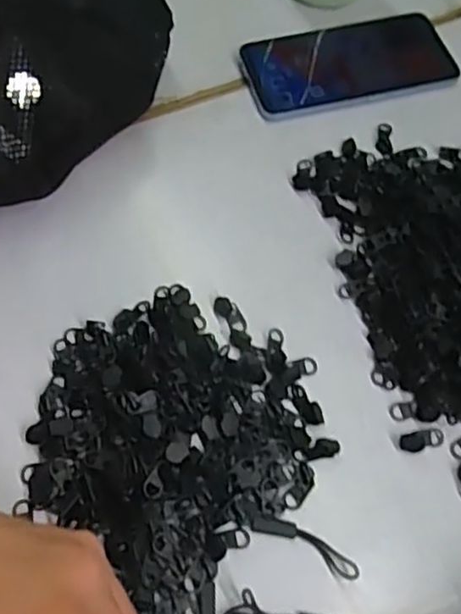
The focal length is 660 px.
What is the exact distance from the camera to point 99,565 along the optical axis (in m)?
0.262

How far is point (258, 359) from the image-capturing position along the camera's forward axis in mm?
411

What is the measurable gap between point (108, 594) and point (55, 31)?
1.050 ft

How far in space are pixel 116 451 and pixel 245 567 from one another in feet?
0.294

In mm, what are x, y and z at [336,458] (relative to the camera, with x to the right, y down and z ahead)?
(59, 84, 397)

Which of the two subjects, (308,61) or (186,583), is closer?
(186,583)

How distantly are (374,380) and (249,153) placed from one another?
17.7 centimetres

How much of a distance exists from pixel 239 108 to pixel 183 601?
0.325m

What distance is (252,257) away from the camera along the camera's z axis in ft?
1.448

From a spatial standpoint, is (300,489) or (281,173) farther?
(281,173)

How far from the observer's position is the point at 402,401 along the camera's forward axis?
0.416m

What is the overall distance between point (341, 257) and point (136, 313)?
0.138m

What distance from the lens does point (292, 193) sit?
0.464 meters

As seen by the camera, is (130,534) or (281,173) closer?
(130,534)

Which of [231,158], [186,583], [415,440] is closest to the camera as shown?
[186,583]

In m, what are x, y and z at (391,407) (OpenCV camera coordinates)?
(0.095, 0.058, 0.415)

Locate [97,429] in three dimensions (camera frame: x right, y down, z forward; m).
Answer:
(-0.075, 0.068, 0.379)

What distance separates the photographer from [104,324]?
404mm

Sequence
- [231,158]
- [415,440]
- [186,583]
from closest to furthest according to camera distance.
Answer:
[186,583], [415,440], [231,158]

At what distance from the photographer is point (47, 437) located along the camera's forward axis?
0.377m

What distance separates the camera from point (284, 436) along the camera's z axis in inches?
15.58

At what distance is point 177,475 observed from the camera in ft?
1.216

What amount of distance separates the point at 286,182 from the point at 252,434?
17.8 cm
